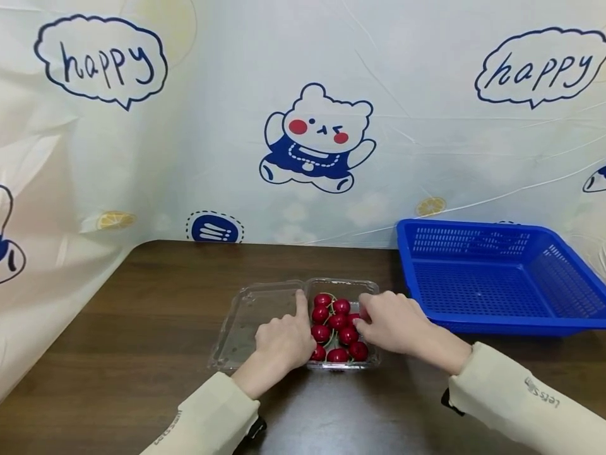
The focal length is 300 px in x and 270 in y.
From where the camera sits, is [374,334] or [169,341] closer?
[374,334]

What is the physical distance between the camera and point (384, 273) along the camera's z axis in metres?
0.633

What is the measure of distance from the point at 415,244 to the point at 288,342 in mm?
371

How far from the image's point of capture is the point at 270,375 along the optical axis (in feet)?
1.158

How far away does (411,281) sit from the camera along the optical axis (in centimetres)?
46.4

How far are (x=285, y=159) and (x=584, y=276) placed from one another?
23.15 inches

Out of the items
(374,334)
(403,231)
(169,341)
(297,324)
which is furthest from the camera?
(403,231)

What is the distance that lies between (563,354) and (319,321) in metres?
0.430

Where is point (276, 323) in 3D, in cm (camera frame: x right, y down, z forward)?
(-3.5, 15.2, 43.3)

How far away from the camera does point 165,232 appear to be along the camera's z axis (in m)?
0.718

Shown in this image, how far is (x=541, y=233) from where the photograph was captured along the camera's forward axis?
563 mm

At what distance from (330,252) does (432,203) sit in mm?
269

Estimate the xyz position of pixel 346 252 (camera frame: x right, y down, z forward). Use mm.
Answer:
(108, 67, 716)

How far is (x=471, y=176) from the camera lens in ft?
1.702

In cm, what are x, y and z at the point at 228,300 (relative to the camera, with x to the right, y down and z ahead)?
(-13.5, 15.0, 57.8)

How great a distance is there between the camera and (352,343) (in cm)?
46.9

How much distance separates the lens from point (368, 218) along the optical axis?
2.053 feet

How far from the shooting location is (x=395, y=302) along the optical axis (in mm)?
361

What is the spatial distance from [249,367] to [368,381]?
0.188 metres

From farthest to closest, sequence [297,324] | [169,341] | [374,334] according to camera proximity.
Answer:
[169,341] → [297,324] → [374,334]

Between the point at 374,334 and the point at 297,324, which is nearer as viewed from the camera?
the point at 374,334

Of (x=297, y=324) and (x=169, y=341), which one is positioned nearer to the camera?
(x=297, y=324)

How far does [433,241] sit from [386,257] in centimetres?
12.2
